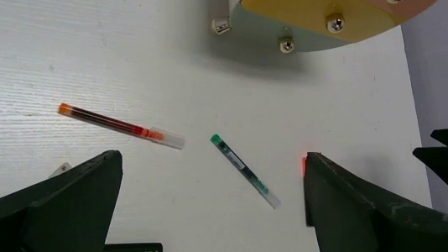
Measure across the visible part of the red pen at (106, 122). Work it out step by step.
Physical size: about 14.2 cm
Edges: (57, 108), (184, 144)
Apparent size = sqrt((184 - 57)^2 + (144 - 108)^2) = 132 px
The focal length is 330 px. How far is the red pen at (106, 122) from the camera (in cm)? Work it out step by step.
Distance from the camera = focal length * physical size / apparent size = 330 * 14.2 / 132 = 35.5 cm
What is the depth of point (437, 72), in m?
0.783
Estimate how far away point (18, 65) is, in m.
0.311
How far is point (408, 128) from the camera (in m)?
0.740
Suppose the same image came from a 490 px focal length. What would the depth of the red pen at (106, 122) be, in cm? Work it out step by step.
Distance from the camera = focal length * physical size / apparent size = 490 * 14.2 / 132 = 52.7 cm
